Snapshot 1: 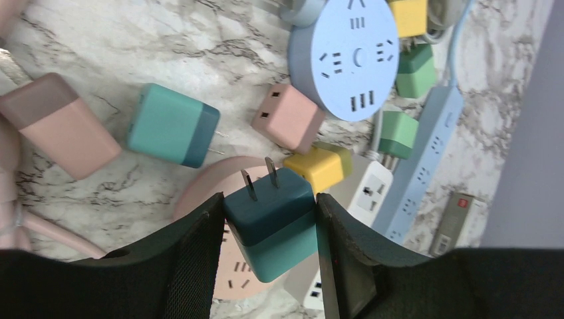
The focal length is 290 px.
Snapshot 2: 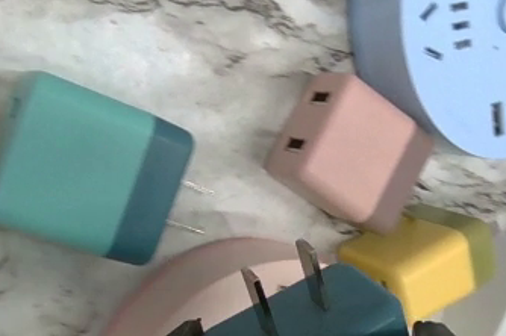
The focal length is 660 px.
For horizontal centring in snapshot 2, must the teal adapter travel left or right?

right

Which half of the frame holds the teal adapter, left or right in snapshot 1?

left

